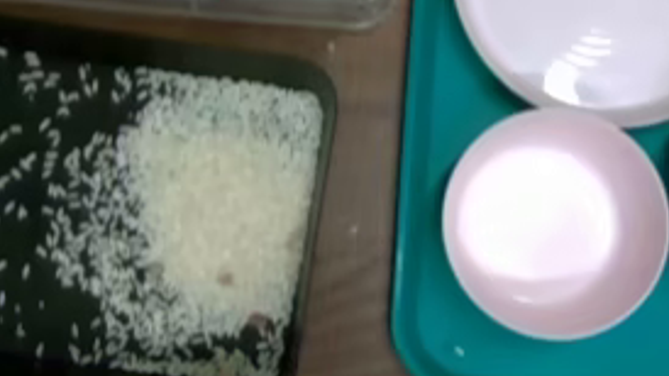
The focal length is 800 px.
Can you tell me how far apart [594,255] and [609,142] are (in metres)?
0.07

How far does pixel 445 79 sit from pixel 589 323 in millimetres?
162

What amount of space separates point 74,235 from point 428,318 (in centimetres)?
20.1

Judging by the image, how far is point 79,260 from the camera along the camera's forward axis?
1.482 feet

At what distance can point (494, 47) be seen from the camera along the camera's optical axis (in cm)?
45.6

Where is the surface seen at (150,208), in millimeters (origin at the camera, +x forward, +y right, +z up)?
(453, -100, -11)

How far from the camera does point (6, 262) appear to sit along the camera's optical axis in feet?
1.49

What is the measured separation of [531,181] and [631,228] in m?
0.06

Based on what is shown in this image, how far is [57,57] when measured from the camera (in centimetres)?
46.5

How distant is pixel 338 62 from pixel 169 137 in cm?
10.5

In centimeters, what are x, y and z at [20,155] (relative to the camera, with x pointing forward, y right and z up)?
(45.9, -17.2, 1.9)

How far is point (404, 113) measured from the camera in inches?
18.14

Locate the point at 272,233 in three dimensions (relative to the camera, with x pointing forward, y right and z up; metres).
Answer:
(0.449, -0.033, -0.025)

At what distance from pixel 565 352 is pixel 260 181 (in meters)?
0.20

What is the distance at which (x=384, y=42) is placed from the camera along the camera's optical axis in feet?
1.53

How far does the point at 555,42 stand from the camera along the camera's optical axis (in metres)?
0.46

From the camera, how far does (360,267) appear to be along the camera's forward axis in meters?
0.45

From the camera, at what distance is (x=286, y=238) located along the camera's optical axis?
17.71 inches
